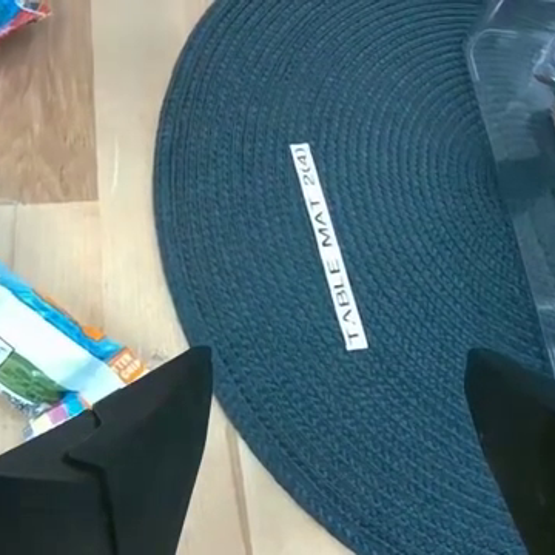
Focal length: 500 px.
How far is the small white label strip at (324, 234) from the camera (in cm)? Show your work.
Physical span: about 9.4 cm
Edges: (298, 143), (357, 349)
Apparent span = sqrt((357 - 298)^2 + (349 - 143)^2) = 214 px
Distance from the camera = focal length * physical span / apparent span = 500 * 9.4 / 214 = 22.0 cm
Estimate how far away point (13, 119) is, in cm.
19.7
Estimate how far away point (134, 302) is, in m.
0.182
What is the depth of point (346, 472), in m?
0.177
